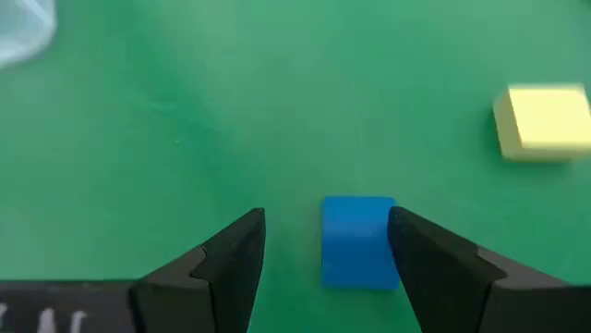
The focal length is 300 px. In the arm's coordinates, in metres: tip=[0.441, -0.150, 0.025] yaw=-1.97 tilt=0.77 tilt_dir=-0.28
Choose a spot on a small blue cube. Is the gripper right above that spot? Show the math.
Small blue cube: at (359, 242)
Where the gripper would land: (326, 223)
Offset right in the picture: about 0.013 m
Offset up in the picture: about -0.008 m
Picture right, in the arm's axes = (cos(yaw), sin(yaw)) = (cos(-1.97), sin(-1.97)) = (-0.389, -0.921)
Picture up, in the arm's axes = (-sin(yaw), cos(yaw)) = (0.921, -0.389)
Move = offset right * picture right + offset up * picture up = 0.013 * (-0.389, -0.921) + (-0.008) * (0.921, -0.389) = (-0.012, -0.009) m
New position = tip + move = (0.441, -0.150) + (-0.012, -0.009) = (0.429, -0.159) m
Length of the move = sqrt((-0.012)^2 + (-0.009)^2) = 0.015 m
Lined up (within 0.02 m)? 0.015 < 0.02, so yes
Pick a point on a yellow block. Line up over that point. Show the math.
Yellow block: at (544, 122)
Where the gripper would land: (326, 223)
Offset right in the picture: about 0.097 m
Offset up in the picture: about 0.043 m
Picture right, in the arm's axes = (cos(yaw), sin(yaw)) = (cos(-1.97), sin(-1.97)) = (-0.389, -0.921)
Picture up, in the arm's axes = (-sin(yaw), cos(yaw)) = (0.921, -0.389)
Move = offset right * picture right + offset up * picture up = 0.097 * (-0.389, -0.921) + 0.043 * (0.921, -0.389) = (0.002, -0.106) m
New position = tip + move = (0.441, -0.150) + (0.002, -0.106) = (0.443, -0.256) m
Length of the move = sqrt(0.002^2 + (-0.106)^2) = 0.106 m
Lined up to begin with (within 0.02 m)? 0.106 >= 0.02, so no
